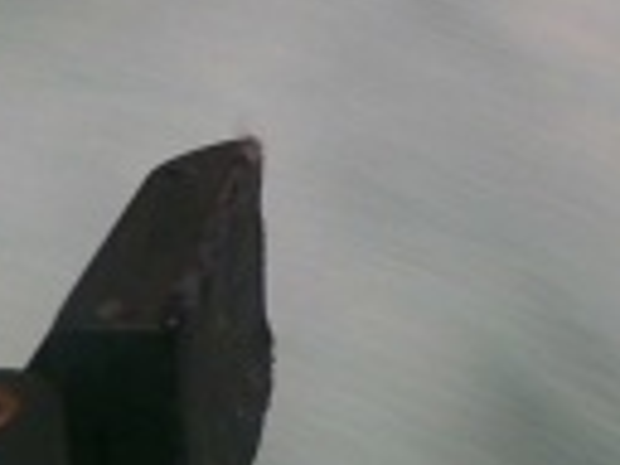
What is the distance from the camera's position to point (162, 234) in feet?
0.265

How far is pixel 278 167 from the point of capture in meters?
0.174

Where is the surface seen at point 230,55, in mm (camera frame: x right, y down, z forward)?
(-14, -32, 188)

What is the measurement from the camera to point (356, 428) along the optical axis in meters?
0.148

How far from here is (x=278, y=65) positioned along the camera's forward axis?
186 mm

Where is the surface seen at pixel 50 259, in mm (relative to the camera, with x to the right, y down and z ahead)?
(-40, 4, 171)

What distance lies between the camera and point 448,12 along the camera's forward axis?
18.7cm

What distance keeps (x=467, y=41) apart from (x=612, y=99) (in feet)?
0.091

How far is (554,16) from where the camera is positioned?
0.182 meters

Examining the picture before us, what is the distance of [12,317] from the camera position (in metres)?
0.166

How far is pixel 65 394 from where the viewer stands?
0.070 meters

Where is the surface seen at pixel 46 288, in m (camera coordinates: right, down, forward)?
(-0.040, 0.008, 0.168)

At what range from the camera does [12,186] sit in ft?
0.591
